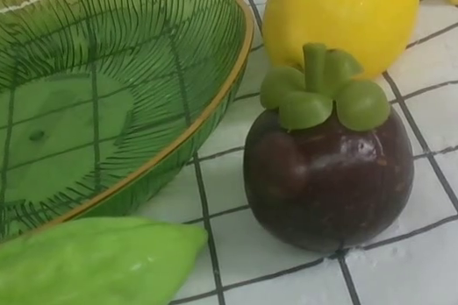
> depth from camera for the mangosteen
It's roughly 26.4 centimeters from the lens.
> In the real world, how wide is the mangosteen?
My estimate is 5.9 centimeters.
